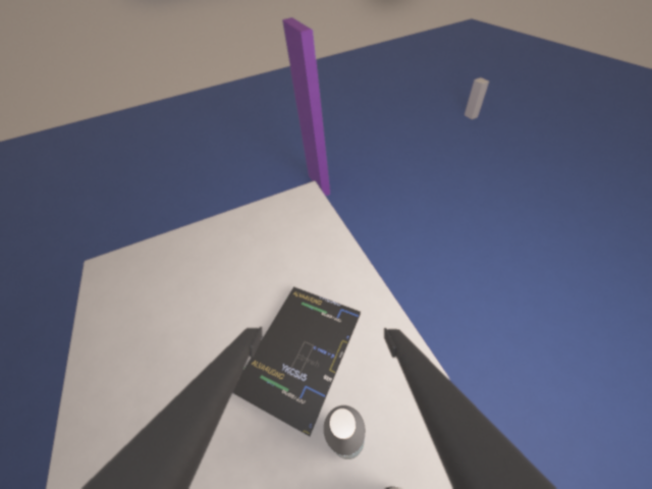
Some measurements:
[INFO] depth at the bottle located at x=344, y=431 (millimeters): 338
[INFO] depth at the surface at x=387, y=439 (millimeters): 459
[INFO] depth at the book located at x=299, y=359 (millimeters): 543
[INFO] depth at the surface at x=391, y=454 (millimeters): 446
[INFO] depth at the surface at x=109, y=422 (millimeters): 513
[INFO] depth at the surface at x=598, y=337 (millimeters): 1408
